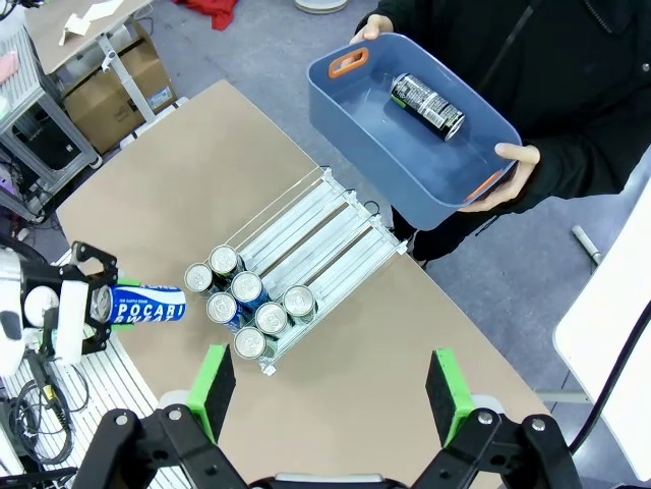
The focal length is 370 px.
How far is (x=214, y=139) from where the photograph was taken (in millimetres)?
850

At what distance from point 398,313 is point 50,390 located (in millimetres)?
927

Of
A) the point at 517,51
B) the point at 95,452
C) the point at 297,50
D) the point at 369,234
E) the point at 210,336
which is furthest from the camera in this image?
the point at 297,50

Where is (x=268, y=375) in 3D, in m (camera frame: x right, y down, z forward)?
(-0.109, 0.234, 0.681)

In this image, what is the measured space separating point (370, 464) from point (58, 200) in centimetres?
212.9

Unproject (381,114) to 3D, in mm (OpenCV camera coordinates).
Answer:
(94, -226, 557)

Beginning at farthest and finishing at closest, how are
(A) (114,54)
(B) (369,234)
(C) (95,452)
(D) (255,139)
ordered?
(A) (114,54) → (D) (255,139) → (B) (369,234) → (C) (95,452)

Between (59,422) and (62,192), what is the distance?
5.102 feet

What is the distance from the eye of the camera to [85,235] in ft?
2.550

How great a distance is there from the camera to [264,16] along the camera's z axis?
219.9 cm

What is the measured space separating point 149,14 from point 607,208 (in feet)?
12.078

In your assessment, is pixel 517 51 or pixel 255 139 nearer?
pixel 517 51

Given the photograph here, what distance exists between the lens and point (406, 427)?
64.6 cm

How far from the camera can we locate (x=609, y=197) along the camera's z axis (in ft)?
5.965

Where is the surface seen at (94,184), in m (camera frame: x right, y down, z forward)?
(-0.605, -0.184, 0.820)

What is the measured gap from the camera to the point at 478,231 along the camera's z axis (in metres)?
1.736

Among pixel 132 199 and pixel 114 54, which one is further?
pixel 114 54

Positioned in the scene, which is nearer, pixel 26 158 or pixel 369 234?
pixel 369 234

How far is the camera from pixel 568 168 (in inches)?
18.13

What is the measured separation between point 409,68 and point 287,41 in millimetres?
1955

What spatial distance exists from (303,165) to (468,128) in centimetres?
40.8

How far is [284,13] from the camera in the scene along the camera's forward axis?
7.231ft

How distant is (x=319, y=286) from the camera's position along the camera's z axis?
2.392 feet
